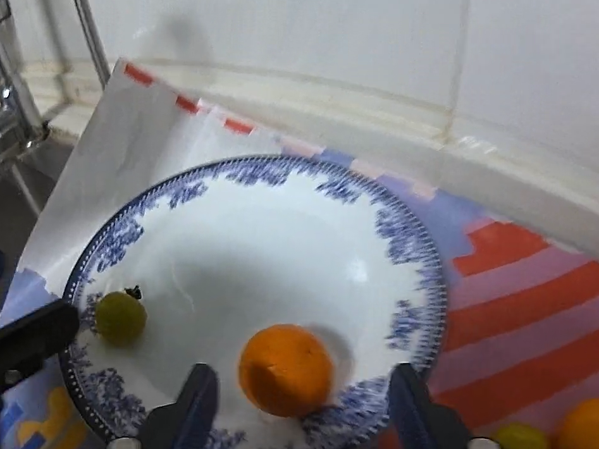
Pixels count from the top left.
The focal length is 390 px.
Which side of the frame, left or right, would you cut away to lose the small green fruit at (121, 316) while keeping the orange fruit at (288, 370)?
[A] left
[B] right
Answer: A
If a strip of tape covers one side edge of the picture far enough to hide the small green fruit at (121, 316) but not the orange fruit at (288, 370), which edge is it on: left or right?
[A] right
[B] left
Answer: B
